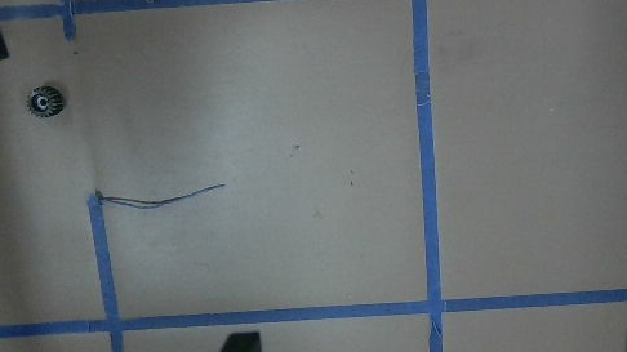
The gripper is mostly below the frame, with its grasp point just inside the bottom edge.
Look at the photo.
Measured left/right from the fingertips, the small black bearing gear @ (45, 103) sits 26 centimetres to the left.
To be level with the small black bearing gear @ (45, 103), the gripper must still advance 27 centimetres.
